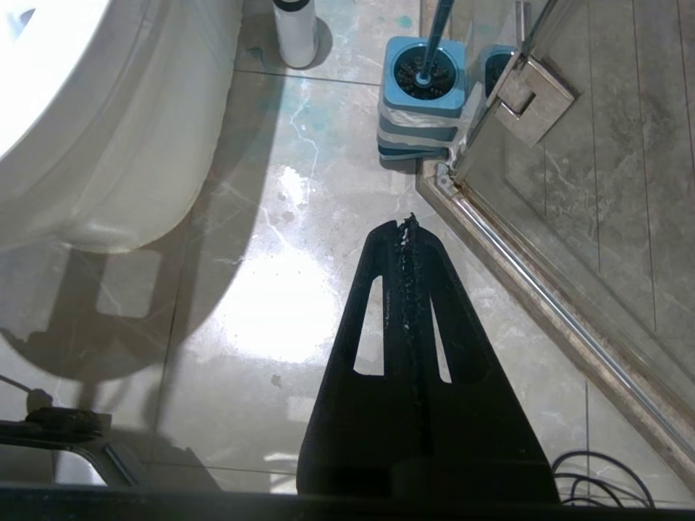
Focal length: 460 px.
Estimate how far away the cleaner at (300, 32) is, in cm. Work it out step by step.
Actual span ≈ 6.0 cm
Endpoints: (277, 35), (316, 30)
Span in pixels = √((316 - 277)² + (35 - 30)²) = 39 px
Depth = focal length · actual span / span in pixels = 460 · 6.0 / 39 = 70.8 cm
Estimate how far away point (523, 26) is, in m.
0.392
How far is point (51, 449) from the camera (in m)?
0.379
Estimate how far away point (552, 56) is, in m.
0.378
